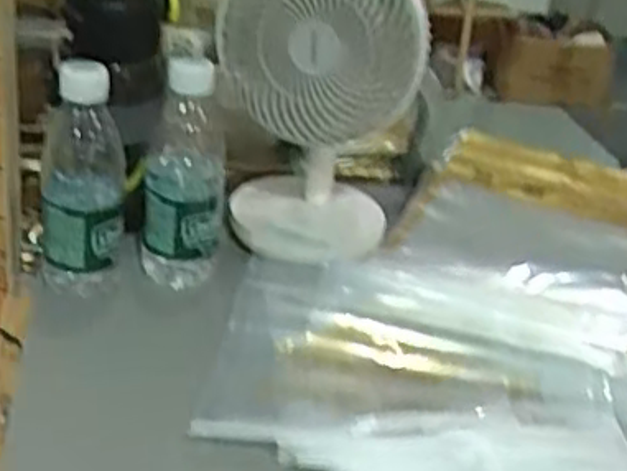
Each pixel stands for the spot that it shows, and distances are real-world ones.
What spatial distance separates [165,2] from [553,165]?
1.415 ft

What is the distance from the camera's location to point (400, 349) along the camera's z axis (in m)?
0.654

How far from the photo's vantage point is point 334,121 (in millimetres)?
728

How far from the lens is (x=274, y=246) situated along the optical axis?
2.496ft

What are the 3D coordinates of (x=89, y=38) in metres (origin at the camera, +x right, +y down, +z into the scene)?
(-0.179, -0.158, 0.746)

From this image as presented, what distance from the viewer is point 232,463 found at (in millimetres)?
571

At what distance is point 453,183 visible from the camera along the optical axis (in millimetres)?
922

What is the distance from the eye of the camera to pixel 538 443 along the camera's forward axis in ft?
1.790

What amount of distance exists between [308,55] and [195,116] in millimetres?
101

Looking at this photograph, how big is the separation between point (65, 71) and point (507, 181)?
46.3 cm

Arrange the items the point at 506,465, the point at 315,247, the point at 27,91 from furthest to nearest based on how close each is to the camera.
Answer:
1. the point at 27,91
2. the point at 315,247
3. the point at 506,465

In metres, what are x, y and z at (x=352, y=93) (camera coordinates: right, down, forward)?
(0.031, -0.111, 0.730)

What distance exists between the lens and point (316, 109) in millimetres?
747

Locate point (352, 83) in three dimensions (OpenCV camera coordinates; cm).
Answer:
(3.1, -11.9, 73.1)

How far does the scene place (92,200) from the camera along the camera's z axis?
709 millimetres

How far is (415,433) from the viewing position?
55.4 cm

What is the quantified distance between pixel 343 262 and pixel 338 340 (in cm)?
10.1

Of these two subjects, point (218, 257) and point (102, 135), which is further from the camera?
point (218, 257)

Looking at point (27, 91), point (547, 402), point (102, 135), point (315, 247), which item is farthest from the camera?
point (27, 91)

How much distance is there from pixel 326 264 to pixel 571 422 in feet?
0.823

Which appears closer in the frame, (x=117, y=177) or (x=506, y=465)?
(x=506, y=465)

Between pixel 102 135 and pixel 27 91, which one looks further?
pixel 27 91

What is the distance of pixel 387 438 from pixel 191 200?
0.848 feet
